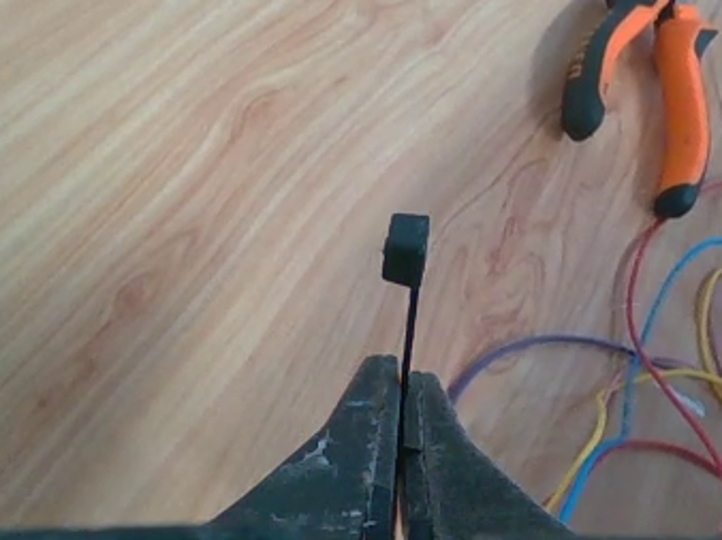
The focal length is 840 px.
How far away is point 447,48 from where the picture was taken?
26.9 cm

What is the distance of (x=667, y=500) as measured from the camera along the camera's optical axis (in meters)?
0.248

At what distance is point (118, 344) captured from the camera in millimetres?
178

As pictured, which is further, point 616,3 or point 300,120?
point 616,3

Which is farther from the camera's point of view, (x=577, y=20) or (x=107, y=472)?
(x=577, y=20)

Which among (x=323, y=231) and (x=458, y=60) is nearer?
(x=323, y=231)

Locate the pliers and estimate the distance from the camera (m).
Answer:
[682, 101], 0.309 m

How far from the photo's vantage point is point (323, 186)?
222mm

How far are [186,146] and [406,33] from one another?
9.1 centimetres

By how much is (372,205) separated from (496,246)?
0.043 meters

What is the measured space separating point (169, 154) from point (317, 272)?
45mm

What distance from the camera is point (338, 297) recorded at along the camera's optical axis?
0.211 m

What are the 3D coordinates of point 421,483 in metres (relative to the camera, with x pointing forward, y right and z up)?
(0.091, 0.007, -0.023)

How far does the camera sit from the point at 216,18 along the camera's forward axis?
22.3 centimetres

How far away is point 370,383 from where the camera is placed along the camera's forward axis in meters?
0.132

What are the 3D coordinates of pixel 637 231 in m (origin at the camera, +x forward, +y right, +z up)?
(0.288, 0.097, 0.013)

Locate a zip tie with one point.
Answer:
(404, 252)

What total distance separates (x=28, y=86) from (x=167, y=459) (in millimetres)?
88

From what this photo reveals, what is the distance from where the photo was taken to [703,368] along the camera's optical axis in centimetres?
28.1
